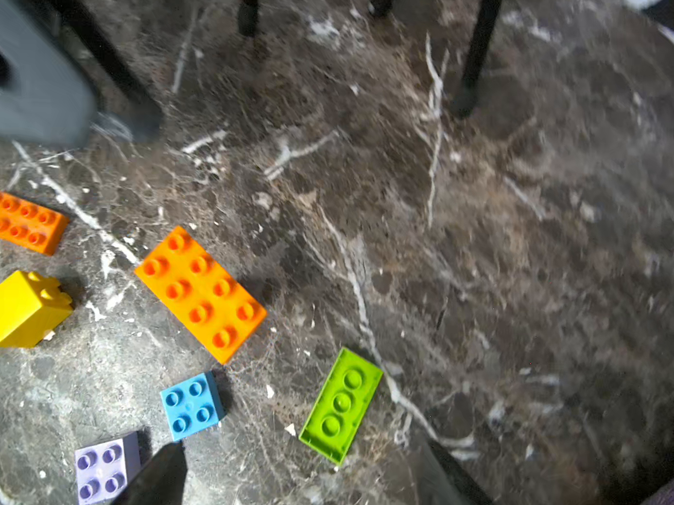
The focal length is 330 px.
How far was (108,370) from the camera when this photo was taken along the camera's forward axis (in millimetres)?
216

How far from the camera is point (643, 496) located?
0.24 meters

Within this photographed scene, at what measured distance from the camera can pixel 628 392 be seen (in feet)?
0.85

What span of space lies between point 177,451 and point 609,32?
0.45m

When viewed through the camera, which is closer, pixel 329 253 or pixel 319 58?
pixel 329 253

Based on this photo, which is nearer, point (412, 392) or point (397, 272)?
point (412, 392)

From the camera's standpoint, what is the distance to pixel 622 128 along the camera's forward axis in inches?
12.37

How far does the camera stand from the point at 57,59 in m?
0.07

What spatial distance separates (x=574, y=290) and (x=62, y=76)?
32.1 cm

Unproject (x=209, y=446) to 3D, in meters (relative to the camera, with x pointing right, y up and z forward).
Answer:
(-0.090, -0.127, 0.213)

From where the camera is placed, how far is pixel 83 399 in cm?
21.0

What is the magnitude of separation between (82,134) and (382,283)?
214 mm

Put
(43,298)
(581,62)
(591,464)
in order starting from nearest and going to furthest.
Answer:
(43,298)
(591,464)
(581,62)

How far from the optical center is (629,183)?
301 mm

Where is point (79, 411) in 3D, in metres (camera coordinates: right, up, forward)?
(-0.185, -0.107, 0.207)

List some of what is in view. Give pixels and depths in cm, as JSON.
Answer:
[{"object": "lime brick", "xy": [339, 405], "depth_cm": 22.3}]

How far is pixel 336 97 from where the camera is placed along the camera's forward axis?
293 mm

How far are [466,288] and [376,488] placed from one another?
14.9 cm
